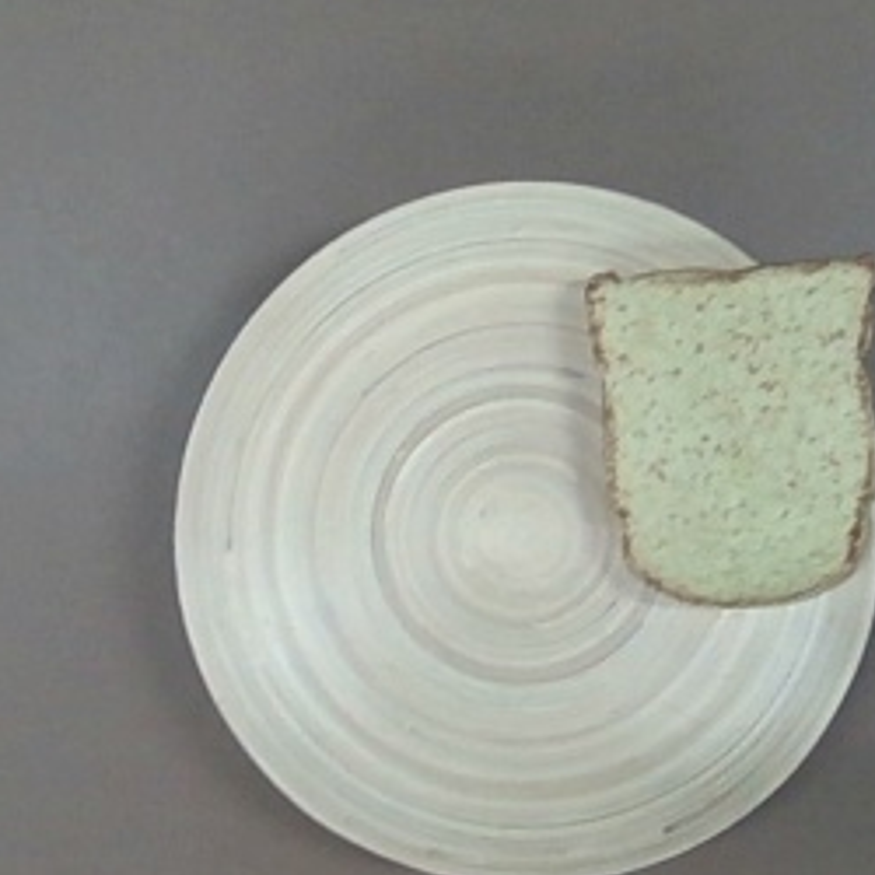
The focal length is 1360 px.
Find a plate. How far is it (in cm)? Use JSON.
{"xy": [432, 645], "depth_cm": 61.1}
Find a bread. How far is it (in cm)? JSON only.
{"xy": [743, 428], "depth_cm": 56.5}
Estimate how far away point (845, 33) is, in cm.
59.7
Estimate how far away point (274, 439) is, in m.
0.590
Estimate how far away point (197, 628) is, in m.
0.589
